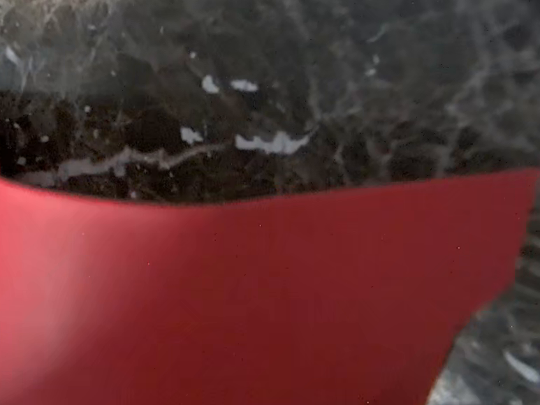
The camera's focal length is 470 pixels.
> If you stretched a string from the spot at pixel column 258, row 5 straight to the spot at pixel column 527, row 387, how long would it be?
85 mm.
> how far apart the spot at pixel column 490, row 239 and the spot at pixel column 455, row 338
20 mm.
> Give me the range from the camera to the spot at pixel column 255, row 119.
109 mm.
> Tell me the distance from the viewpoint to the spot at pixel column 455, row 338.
99 mm.
